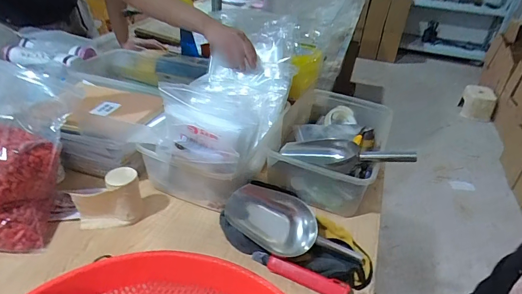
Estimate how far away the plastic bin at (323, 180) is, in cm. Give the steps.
Edge pixels: (348, 96), (311, 205)
Real span ~ 29.3 cm
Span in pixels = sqrt((348 - 311)**2 + (205 - 96)**2) = 115 px
Focal length ~ 340 px
Depth = focal length * real span / span in pixels = 340 * 29.3 / 115 = 86.6 cm
